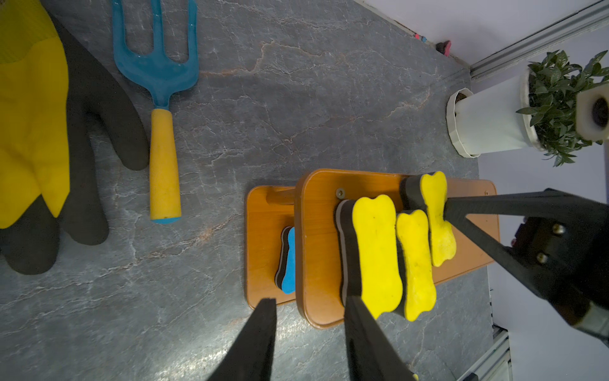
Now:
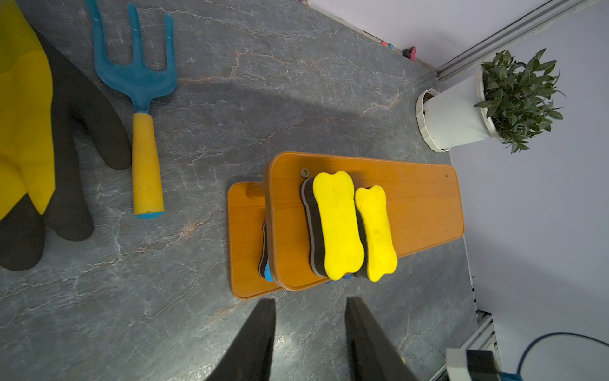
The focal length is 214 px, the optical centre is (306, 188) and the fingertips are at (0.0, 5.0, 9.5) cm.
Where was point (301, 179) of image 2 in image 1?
[336, 200]
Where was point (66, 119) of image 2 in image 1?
[82, 114]
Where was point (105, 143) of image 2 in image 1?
[122, 141]
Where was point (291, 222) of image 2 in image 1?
[322, 251]
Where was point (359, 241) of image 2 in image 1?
[397, 276]
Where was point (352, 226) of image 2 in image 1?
[392, 259]
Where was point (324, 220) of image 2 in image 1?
[363, 253]
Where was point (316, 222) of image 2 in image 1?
[352, 254]
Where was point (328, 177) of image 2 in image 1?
[369, 202]
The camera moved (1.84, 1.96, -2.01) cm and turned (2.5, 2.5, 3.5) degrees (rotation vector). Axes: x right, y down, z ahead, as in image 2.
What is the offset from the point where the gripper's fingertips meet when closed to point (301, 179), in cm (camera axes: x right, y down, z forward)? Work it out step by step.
Match in image 1: (336, 200)
Lens distortion: small
Without the rotation = (336, 200) rotated by (-2.5, -2.5, -3.5) degrees = (328, 208)
Disparity in y = 208 − 179 = 29 px
Pixels from centre = 208 − 188 = 20 px
Depth = (focal length × move down − pixels from centre × move ahead) ÷ disparity = (214 × 1.96 − 20 × (-2.01)) ÷ 29 = (419.44 − (-40.2)) ÷ 29 = 459.64 ÷ 29 = 15.8 cm
Right of the camera = (x − centre x) × depth ÷ focal length = (301 − 306) × 15.8 ÷ 214 = -0.4 cm
Down from the camera = (y − centre y) × depth ÷ focal length = (179 − 188) × 15.8 ÷ 214 = -0.7 cm
From the fingertips = (right, down, depth) − fingertips = (-0.4, -0.7, 15.8) − (0.0, 5.0, 9.5) = (-0.4, -5.7, 6.3) cm
If I closed now, would that point be between the fingertips? no
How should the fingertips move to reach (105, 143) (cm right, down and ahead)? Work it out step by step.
Match in image 1: (122, 141)
Lens distortion: small
Without the rotation = (122, 141) rotated by (-2.5, -2.5, -3.5) degrees = (104, 161)
Disparity in y = 161 − 143 = 18 px
Pixels from centre = 161 − 188 = -27 px
Depth = (focal length × move down − pixels from centre × move ahead) ÷ disparity = (214 × 1.96 − (-27) × (-2.01)) ÷ 18 = (419.44 − 54.27) ÷ 18 = 365.17 ÷ 18 = 20.3 cm
Right of the camera ≈ -19.2 cm
Down from the camera ≈ -4.0 cm
From the fingertips = (right, down, depth) − fingertips = (-19.2, -4.0, 20.3) − (0.0, 5.0, 9.5) = (-19.2, -9.0, 10.8) cm
If I closed now, would that point be between the fingertips? no
